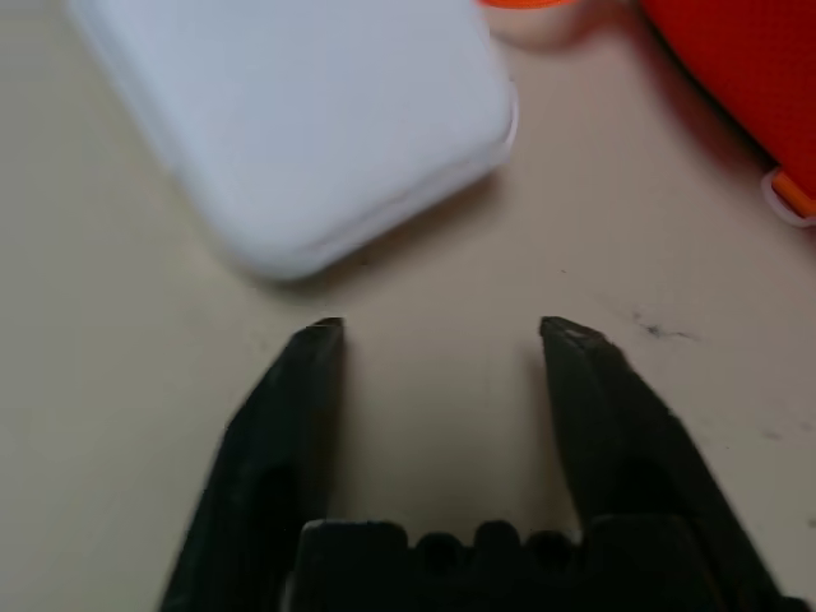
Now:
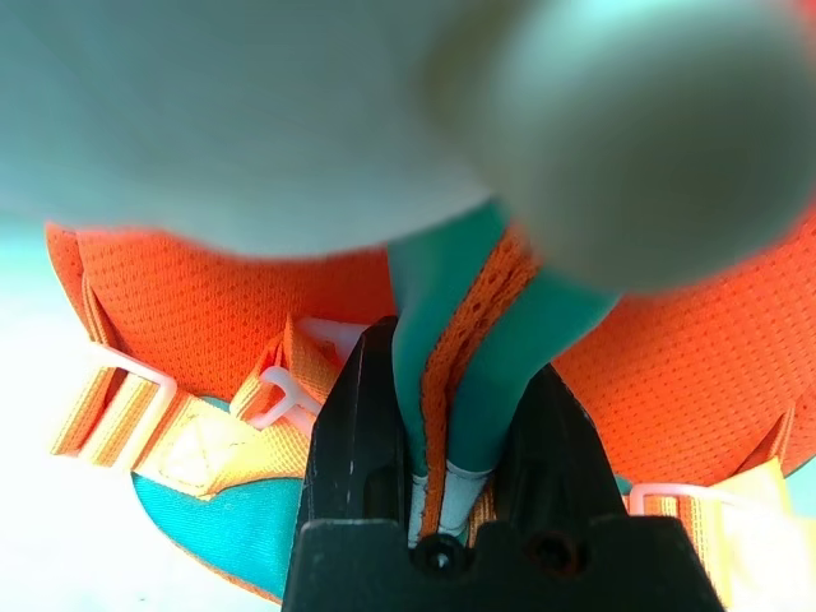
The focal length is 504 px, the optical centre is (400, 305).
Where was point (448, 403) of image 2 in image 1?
moved
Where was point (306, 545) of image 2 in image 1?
on the gripper
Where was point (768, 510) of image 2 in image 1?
out of view
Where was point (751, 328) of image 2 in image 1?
out of view
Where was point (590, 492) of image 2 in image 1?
on the gripper
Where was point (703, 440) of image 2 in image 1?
out of view
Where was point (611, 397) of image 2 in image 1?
out of view
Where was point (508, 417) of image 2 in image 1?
moved
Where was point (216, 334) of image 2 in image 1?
out of view
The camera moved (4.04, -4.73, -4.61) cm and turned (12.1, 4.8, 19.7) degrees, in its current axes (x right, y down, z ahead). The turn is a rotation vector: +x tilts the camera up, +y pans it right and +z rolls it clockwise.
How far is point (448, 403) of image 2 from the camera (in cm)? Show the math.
In image 1: it moved, so can't triangulate
Depth ≈ 8.4 cm
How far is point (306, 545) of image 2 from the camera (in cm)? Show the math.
In image 1: it moves with the camera, so can't triangulate
Depth ≈ 6.1 cm
